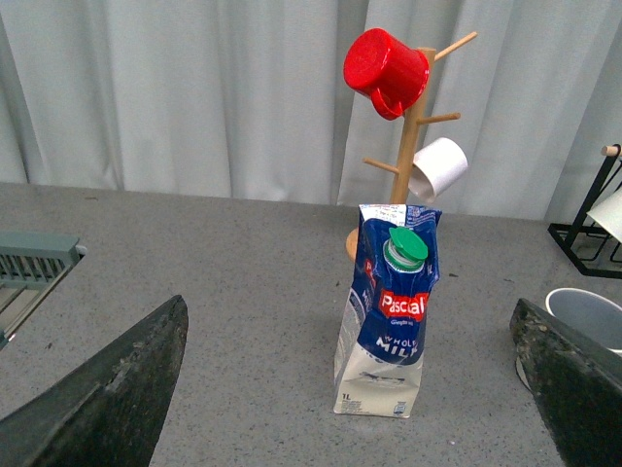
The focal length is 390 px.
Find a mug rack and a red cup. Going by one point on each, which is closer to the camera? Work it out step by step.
Mug rack: pixel (573, 235), depth ≈ 61.7 cm
Red cup: pixel (385, 70), depth ≈ 39.3 cm
Depths: 39.3 < 61.7
Closer to the camera: red cup
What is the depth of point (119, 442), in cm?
7.1
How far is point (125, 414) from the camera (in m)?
0.072
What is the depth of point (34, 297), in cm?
53.8
